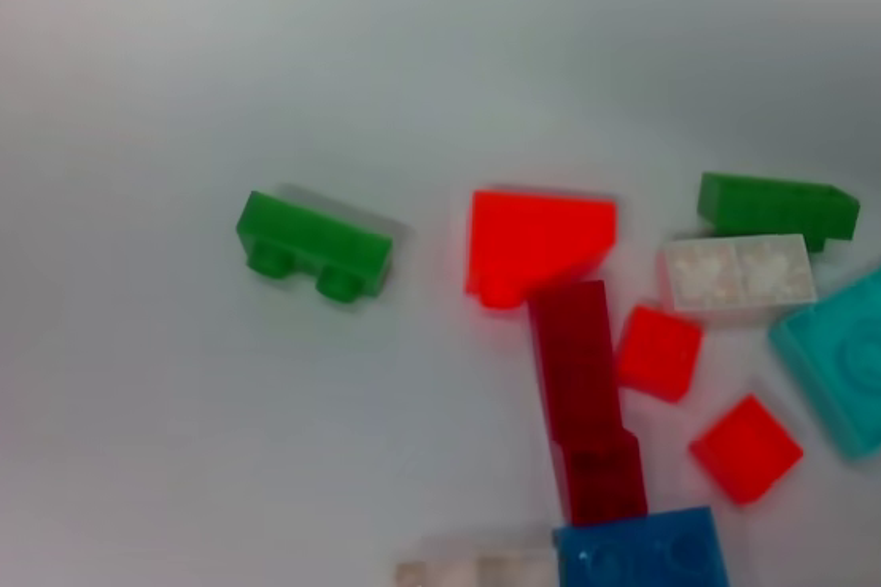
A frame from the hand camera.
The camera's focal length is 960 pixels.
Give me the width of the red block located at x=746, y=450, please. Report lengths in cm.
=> 1.8 centimeters
